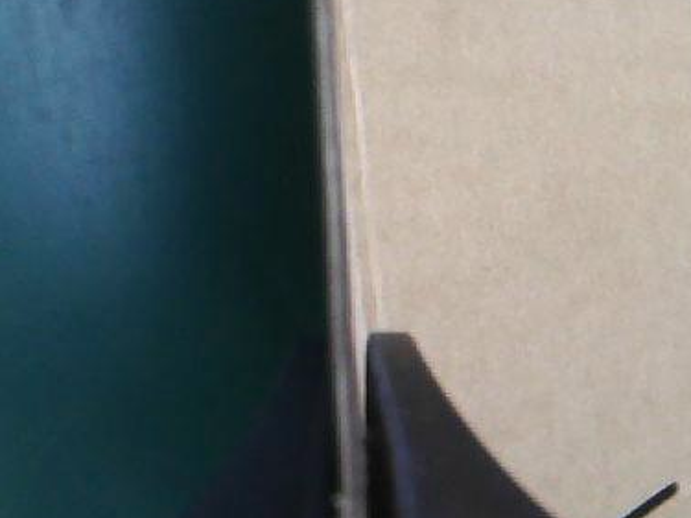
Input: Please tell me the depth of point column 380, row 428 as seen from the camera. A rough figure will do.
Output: around 9 cm
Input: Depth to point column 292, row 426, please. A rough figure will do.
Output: around 9 cm
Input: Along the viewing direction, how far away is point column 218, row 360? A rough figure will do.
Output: around 27 cm
